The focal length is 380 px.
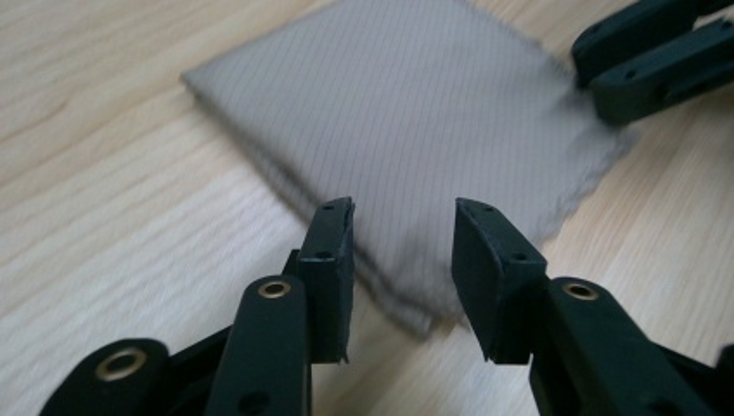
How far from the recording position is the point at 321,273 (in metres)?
0.071

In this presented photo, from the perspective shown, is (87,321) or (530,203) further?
(530,203)

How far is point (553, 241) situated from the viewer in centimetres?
12.6

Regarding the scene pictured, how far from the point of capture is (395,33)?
0.161 meters

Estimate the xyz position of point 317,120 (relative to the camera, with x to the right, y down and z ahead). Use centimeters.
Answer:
(-1.7, -3.1, 13.5)

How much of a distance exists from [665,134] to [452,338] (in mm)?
133

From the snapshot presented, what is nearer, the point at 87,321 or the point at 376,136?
the point at 87,321

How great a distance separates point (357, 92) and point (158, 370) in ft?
0.377

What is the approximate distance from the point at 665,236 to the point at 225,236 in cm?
15.2

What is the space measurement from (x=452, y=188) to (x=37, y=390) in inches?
5.03

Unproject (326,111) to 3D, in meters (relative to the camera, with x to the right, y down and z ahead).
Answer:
(-0.014, -0.035, 0.137)

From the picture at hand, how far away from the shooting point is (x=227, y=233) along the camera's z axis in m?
0.116

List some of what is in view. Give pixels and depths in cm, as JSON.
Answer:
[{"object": "wooden table", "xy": [106, 215], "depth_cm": 11.4}, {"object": "cloth", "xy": [416, 141], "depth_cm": 13.6}]

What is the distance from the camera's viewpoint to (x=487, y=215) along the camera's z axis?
0.086 m

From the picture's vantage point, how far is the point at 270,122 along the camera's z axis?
0.433ft

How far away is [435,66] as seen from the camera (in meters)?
0.154

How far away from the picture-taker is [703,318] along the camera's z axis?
0.120 metres
